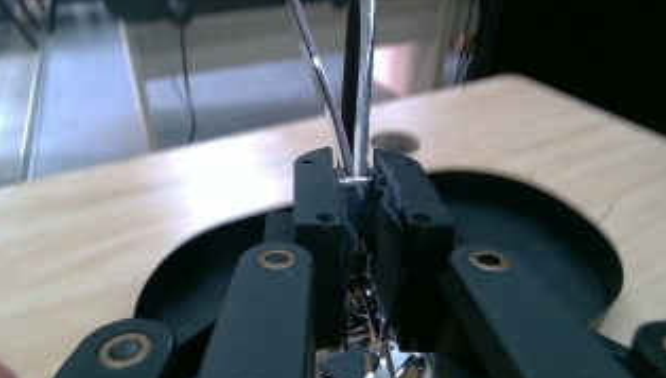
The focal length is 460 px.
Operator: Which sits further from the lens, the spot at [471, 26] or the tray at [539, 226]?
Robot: spot at [471, 26]
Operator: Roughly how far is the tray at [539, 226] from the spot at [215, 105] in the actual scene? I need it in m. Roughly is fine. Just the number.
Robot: 1.8
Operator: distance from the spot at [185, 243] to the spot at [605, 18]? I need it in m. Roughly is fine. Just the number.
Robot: 1.2
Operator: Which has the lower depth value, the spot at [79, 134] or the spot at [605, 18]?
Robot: spot at [605, 18]
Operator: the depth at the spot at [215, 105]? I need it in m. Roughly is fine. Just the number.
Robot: 1.9
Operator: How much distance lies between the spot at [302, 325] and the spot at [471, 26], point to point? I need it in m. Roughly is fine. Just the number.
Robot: 1.8
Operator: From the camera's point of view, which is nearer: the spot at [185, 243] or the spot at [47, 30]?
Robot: spot at [185, 243]
